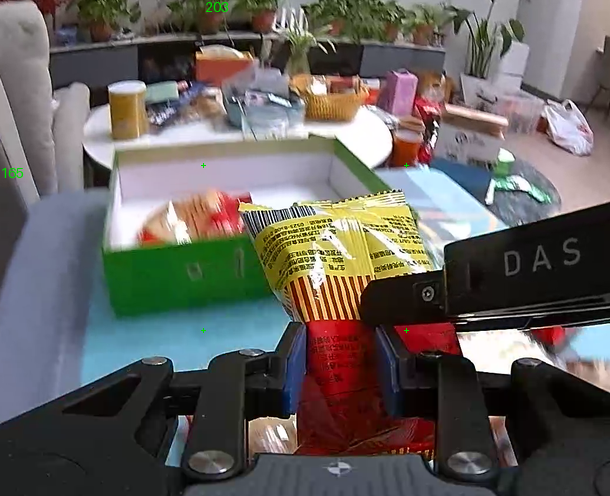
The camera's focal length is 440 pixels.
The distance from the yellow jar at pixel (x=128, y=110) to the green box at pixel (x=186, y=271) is 66 cm.
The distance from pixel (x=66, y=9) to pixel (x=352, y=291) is 244 cm.
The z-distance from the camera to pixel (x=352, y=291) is 16 cm.
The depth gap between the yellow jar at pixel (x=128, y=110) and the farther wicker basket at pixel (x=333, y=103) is 19 cm.
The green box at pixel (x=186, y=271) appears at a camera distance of 34 cm.
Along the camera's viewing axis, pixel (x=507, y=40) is 260 cm out.
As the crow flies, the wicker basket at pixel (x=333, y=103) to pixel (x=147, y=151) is 66 cm.
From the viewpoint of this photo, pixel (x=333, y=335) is 15 cm away.
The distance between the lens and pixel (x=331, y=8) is 234 cm.
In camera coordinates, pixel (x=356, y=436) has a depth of 14 cm.
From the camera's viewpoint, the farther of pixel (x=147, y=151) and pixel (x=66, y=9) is pixel (x=66, y=9).
